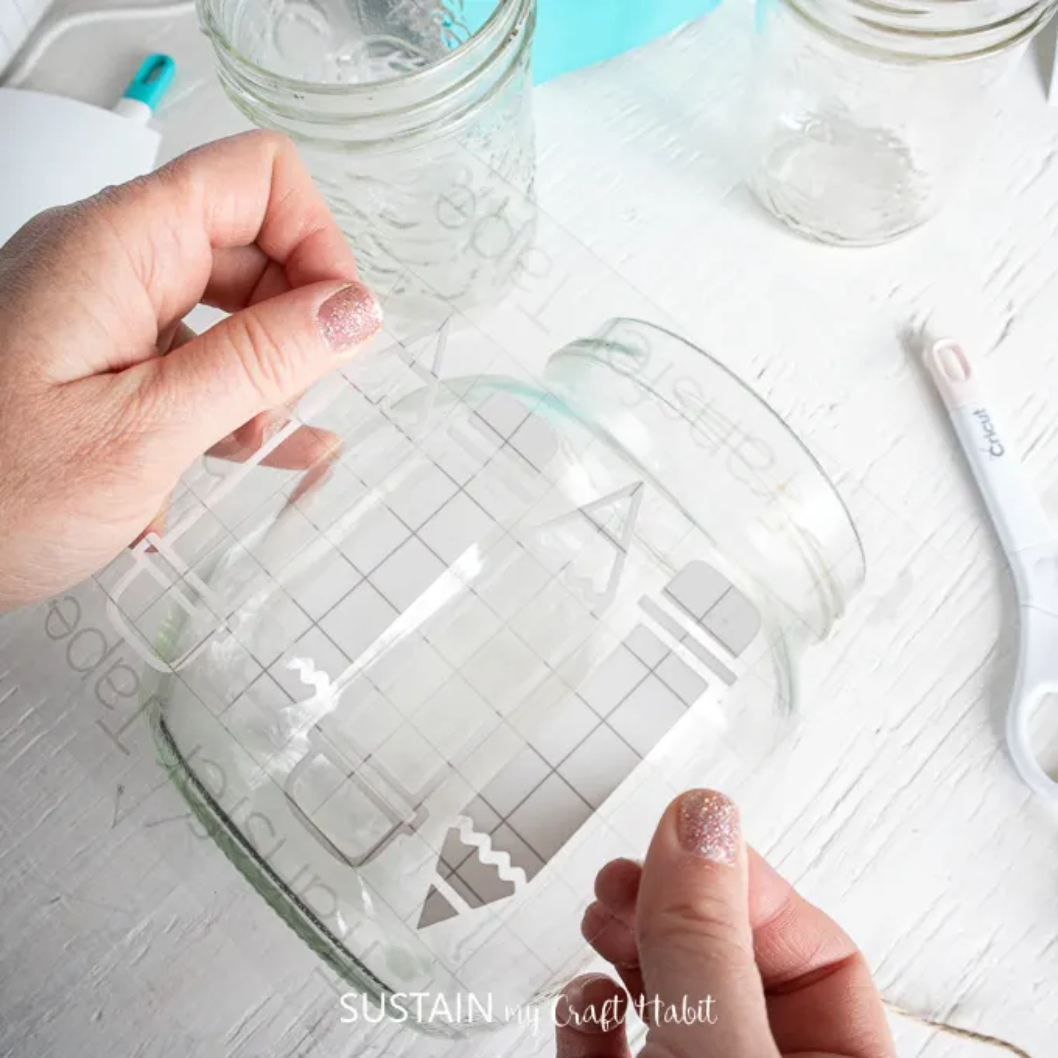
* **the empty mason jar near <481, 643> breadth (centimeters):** 10.2
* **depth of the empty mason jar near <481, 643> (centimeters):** 28.7
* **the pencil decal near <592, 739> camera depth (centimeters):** 28.1
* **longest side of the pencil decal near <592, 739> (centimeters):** 8.3
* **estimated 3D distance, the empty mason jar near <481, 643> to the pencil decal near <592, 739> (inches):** 1.0
